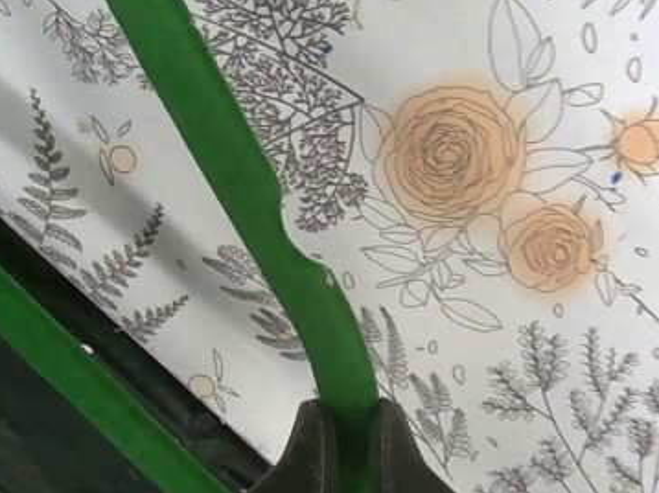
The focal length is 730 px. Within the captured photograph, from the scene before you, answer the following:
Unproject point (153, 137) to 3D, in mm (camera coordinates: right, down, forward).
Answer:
(-48, -29, 203)

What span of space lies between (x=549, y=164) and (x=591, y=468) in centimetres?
10.8

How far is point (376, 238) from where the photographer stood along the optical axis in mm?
212

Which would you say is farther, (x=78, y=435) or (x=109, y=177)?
(x=78, y=435)

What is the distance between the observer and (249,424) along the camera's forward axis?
0.23m

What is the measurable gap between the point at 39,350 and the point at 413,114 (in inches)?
4.78

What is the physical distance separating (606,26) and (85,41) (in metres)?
0.14

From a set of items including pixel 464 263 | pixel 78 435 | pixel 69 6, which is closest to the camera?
pixel 69 6

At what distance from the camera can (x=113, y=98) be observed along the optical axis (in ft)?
0.66

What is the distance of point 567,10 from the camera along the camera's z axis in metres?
0.19

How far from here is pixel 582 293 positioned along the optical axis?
0.22m

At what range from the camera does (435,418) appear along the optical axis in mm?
232

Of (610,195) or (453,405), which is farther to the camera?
(453,405)

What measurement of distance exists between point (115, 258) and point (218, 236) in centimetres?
3.1

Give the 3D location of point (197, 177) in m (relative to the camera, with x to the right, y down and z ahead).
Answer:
(-0.036, -0.019, 0.207)

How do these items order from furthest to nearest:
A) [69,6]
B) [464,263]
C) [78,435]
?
[78,435], [464,263], [69,6]

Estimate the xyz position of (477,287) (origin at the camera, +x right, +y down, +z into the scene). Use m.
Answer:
(0.045, 0.013, 0.217)

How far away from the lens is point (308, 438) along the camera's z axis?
11.6 centimetres

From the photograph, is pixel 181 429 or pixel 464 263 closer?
pixel 464 263

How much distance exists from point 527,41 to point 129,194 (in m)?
0.12

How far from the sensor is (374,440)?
0.12 meters

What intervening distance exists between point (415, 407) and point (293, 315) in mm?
107

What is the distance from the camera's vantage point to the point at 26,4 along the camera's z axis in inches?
7.60
